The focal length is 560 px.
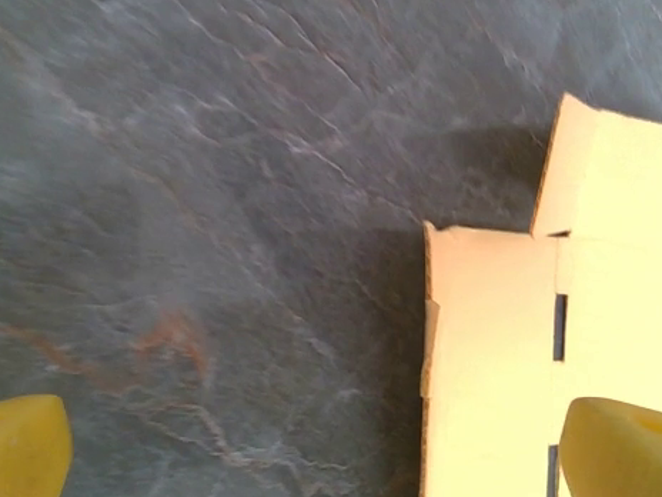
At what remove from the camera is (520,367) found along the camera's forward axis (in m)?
0.169

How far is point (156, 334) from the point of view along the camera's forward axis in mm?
124

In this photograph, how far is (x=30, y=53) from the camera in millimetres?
111

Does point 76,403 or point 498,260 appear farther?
point 498,260

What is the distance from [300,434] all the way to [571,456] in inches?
2.57

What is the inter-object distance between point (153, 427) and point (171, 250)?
39mm

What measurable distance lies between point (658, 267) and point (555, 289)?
0.047 meters

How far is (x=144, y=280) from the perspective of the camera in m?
0.123

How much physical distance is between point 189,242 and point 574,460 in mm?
86

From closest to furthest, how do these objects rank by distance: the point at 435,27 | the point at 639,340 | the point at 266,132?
the point at 266,132, the point at 435,27, the point at 639,340

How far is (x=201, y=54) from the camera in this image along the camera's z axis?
0.126 metres

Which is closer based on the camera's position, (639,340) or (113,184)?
(113,184)

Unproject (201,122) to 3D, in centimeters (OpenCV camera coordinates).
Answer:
(-3.0, -2.9, 12.7)

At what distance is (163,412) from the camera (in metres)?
0.125

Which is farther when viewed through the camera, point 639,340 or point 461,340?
point 639,340

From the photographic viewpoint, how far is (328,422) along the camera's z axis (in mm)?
143

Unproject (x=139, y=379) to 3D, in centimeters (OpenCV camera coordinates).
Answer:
(-4.2, 2.9, 12.3)

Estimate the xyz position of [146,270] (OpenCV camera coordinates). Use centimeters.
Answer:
(-4.1, 0.5, 12.3)

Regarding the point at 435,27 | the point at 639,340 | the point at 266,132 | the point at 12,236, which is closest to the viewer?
the point at 12,236

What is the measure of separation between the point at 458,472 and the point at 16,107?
14.3 centimetres

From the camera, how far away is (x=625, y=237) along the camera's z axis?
187mm

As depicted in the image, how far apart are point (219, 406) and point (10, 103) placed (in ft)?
0.261

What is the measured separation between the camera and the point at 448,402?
158mm
